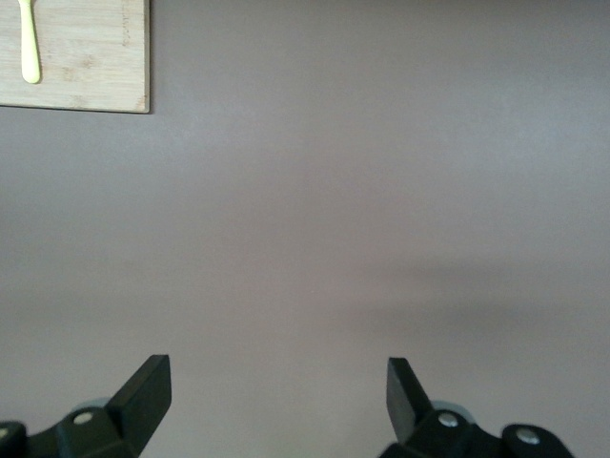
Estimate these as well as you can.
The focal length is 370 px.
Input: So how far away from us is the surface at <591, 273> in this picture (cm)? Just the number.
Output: 58.6
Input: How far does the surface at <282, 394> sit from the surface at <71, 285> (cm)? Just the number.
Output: 38.6
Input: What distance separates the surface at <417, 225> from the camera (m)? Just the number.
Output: 0.573
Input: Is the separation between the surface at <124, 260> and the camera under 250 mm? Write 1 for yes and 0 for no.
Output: 0
